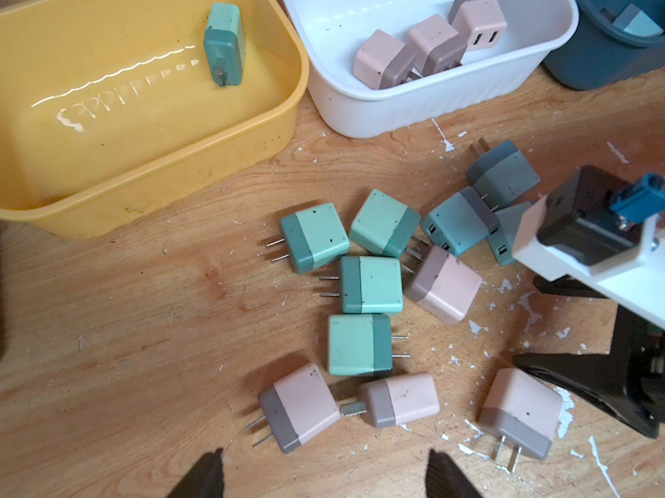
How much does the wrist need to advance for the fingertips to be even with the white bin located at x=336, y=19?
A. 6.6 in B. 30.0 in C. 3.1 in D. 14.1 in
D
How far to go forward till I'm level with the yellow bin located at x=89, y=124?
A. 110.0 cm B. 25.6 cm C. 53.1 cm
B
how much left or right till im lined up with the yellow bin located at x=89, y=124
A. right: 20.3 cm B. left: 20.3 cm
B
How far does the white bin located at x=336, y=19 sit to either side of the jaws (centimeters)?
Right: 1.7 cm.
